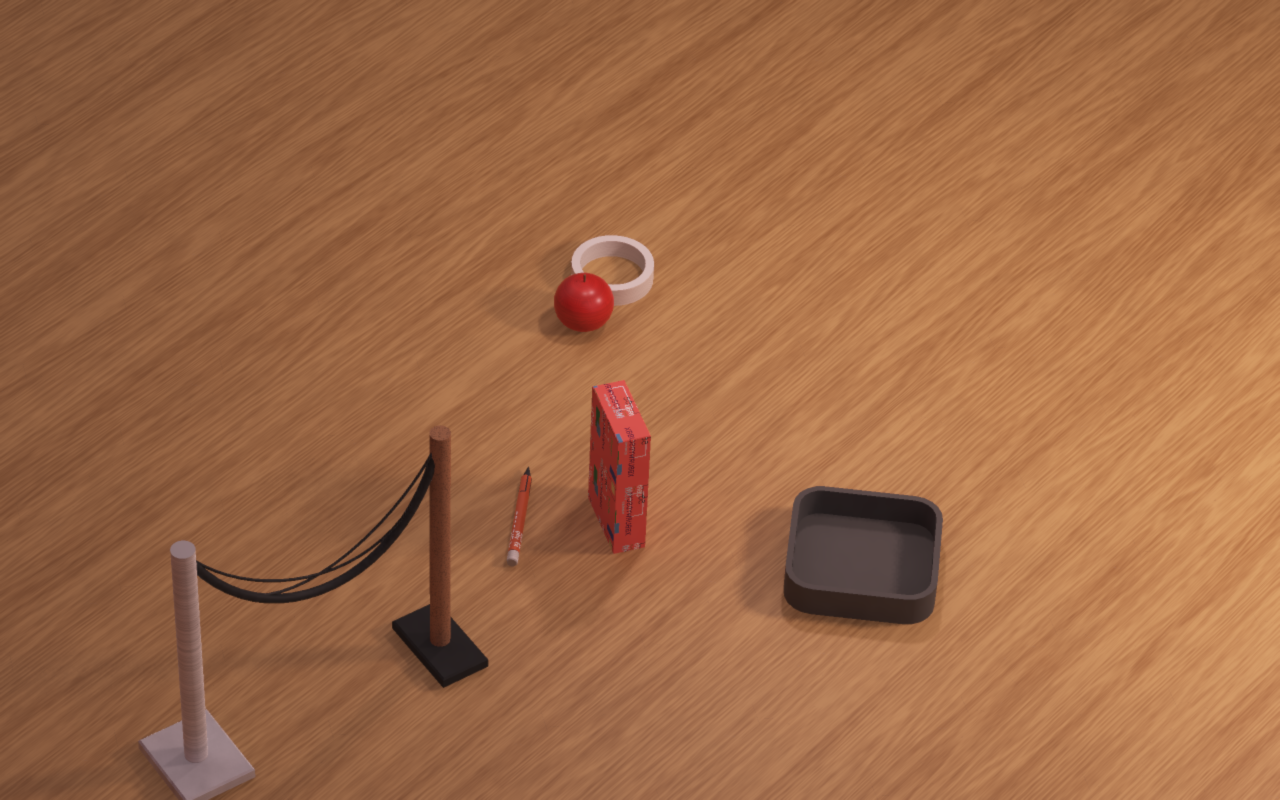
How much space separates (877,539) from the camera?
419.4 cm

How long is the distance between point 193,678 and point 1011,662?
868mm

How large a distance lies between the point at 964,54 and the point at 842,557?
2.935 ft

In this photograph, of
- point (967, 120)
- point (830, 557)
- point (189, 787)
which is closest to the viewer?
point (189, 787)

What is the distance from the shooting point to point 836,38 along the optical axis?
4825 millimetres

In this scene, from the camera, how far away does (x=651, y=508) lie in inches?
166.15

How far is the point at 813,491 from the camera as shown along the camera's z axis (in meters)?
4.194

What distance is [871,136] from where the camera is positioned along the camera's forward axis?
4.690 m

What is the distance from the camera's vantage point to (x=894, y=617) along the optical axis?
13.463 ft

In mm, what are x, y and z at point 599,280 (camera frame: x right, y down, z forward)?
(-46, -136, 4396)

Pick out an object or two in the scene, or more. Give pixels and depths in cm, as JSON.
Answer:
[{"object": "marker", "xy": [519, 518], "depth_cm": 418.5}]

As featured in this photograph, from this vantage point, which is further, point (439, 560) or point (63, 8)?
point (63, 8)

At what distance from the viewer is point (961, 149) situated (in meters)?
4.678

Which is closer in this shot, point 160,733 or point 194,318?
point 160,733

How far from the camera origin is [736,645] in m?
4.079

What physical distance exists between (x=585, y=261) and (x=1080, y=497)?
0.656 m

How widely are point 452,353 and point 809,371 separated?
405 mm

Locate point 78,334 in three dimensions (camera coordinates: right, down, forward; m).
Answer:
(-0.636, -0.074, 4.387)
